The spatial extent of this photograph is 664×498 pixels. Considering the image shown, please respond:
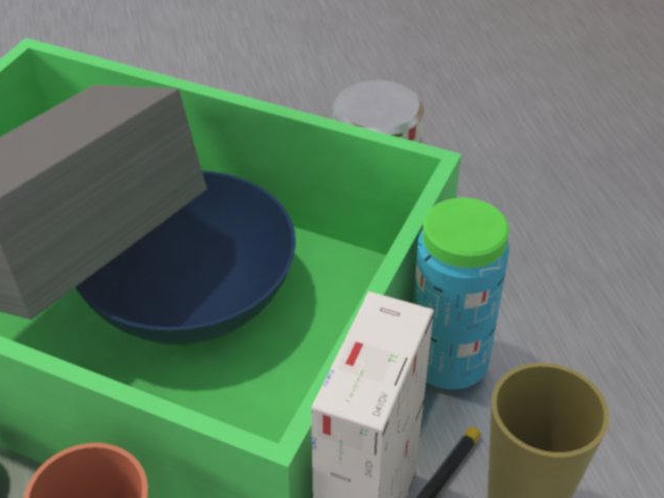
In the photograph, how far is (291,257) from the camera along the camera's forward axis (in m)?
0.74

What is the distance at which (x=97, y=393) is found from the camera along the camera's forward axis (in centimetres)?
58.4

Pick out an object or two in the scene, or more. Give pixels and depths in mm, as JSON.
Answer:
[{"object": "bowl", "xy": [198, 267], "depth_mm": 815}, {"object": "box", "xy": [372, 404], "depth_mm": 515}, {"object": "jar", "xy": [461, 286], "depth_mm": 651}]

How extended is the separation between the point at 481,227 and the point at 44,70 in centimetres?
43.2

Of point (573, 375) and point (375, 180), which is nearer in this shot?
point (573, 375)

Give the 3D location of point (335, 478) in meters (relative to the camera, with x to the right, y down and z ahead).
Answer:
(0.002, 0.129, 0.552)

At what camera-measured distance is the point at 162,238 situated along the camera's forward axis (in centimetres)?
82.2

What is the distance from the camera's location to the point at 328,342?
2.502 ft

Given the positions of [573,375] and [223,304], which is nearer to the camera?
[573,375]

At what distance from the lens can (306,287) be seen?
0.80 m

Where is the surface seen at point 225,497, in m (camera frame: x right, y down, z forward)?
(-0.065, 0.152, 0.603)

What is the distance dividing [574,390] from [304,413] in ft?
0.55

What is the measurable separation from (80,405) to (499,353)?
32.4cm

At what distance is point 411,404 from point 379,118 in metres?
0.29

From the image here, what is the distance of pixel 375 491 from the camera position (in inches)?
21.46

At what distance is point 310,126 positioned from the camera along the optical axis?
0.77 metres

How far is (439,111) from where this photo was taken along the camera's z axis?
3.214 feet

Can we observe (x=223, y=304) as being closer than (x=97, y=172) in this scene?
No
